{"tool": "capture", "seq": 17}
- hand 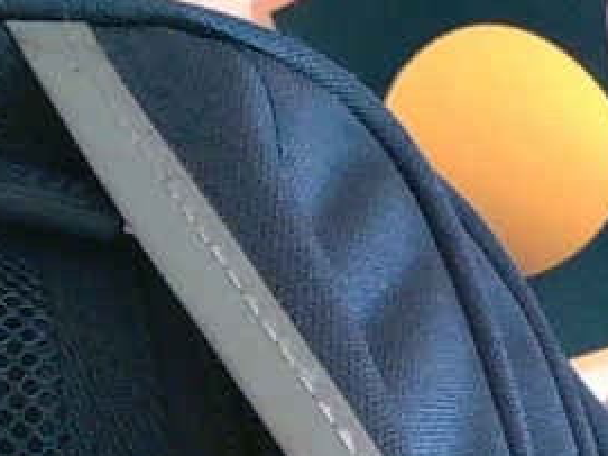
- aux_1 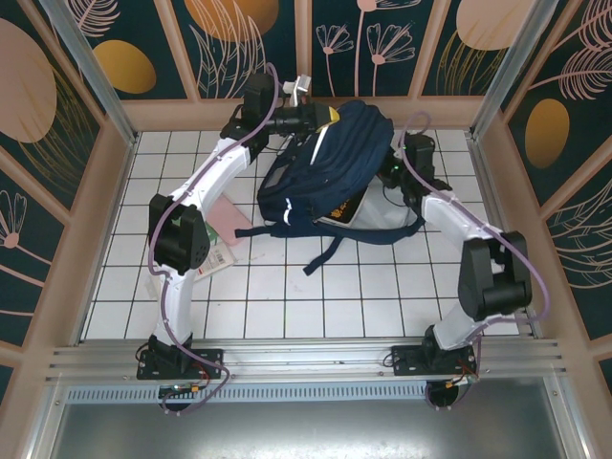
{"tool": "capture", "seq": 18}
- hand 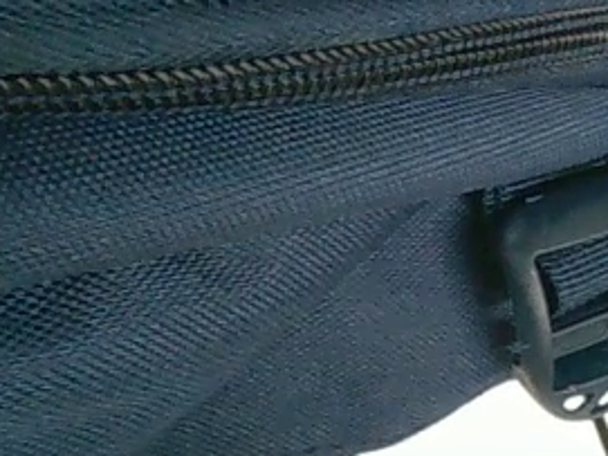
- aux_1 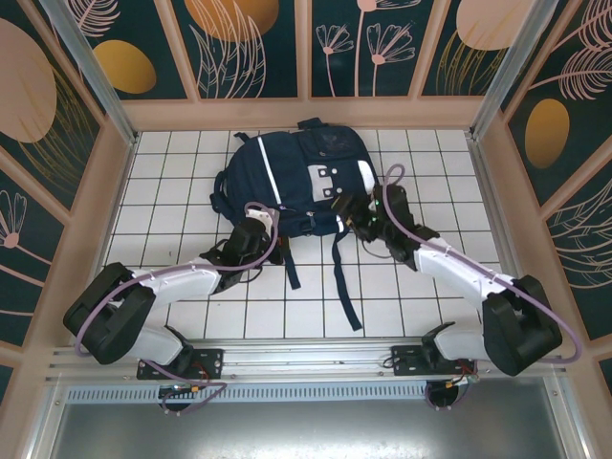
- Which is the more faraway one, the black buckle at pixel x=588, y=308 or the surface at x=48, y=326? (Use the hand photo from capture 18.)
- the black buckle at pixel x=588, y=308
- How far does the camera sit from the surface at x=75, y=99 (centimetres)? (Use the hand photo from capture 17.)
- 11.4 cm
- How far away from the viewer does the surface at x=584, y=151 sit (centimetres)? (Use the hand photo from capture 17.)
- 60.0 cm
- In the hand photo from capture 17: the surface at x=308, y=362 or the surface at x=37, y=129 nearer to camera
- the surface at x=308, y=362
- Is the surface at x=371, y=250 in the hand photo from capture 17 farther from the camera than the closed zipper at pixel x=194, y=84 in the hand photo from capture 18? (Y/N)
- Y
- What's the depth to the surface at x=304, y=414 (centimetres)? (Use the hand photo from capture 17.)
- 8.9 cm
